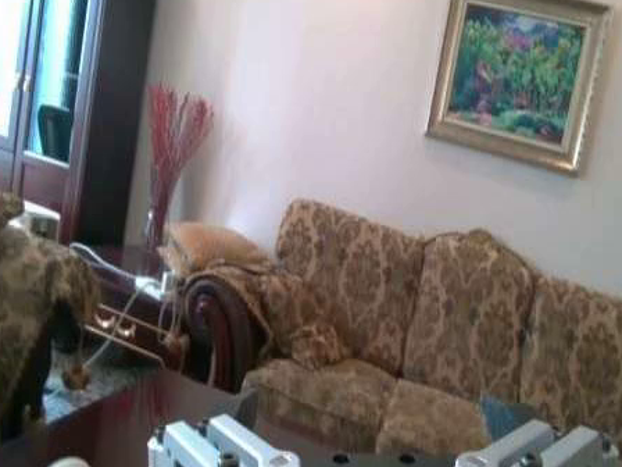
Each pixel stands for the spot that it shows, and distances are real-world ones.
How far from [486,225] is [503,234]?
0.300 feet

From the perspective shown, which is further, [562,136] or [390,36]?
[390,36]

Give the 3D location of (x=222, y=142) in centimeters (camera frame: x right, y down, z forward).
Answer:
(-52.6, -41.3, 279.0)

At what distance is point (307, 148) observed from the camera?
2637 mm

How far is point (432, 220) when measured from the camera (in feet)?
7.970

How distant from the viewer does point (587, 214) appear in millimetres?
2205

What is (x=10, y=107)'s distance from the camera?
9.045ft

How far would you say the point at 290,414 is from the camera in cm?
163.4

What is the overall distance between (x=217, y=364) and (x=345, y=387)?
1.666 feet

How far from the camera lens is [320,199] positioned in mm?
2613

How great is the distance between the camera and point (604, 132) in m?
2.188

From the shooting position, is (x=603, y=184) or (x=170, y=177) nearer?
(x=603, y=184)

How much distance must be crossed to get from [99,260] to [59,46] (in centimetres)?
108.5

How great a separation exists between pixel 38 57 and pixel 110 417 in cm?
224.4

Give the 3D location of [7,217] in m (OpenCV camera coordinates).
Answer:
(-0.924, -0.035, 1.438)

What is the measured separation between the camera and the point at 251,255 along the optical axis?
7.816 ft

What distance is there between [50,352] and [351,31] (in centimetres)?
190.0

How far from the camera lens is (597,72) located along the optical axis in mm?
2187

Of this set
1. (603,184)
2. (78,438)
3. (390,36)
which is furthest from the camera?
(390,36)

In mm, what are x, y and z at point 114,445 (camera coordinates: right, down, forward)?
(-411, 335, 963)

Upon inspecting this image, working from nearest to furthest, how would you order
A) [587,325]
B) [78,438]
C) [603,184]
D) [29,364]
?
[78,438]
[29,364]
[587,325]
[603,184]

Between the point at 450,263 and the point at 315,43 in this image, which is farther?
the point at 315,43

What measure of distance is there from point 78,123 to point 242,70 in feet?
3.064
